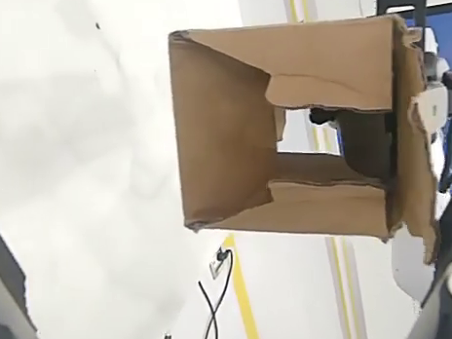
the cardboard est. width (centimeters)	9.3
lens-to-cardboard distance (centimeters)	18.0
